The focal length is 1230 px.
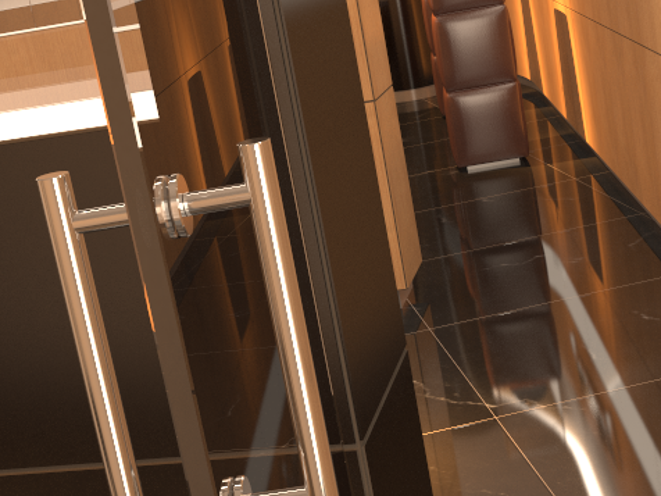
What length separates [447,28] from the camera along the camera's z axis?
298 inches

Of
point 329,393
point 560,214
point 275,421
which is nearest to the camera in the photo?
point 275,421

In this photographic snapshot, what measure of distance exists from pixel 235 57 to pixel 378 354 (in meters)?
0.75

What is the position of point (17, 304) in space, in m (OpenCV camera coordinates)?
(-0.47, 0.09, 1.87)

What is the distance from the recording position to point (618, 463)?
3646mm

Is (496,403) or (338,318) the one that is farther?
(496,403)

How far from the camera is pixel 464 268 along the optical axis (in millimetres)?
5809

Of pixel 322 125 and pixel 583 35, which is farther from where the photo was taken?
pixel 583 35

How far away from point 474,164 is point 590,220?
1681 millimetres

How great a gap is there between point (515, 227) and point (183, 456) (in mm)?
5578

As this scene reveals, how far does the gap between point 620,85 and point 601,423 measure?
253 cm

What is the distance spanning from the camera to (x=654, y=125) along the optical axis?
529 cm

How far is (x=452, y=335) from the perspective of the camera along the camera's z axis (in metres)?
4.96

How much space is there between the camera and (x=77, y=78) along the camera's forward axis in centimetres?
175

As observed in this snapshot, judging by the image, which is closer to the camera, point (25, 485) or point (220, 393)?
point (220, 393)

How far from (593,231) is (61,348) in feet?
14.7

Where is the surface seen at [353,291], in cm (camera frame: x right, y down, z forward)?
(3, 6, 186)

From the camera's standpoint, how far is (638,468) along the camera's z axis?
3.59m

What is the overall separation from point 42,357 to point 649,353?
298cm

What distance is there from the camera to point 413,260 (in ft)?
18.0

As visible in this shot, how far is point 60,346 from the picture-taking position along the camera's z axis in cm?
188

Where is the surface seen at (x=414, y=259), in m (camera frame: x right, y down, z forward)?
(0.38, 0.05, 5.52)

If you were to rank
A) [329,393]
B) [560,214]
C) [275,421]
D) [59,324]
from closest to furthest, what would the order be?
[275,421] < [329,393] < [59,324] < [560,214]
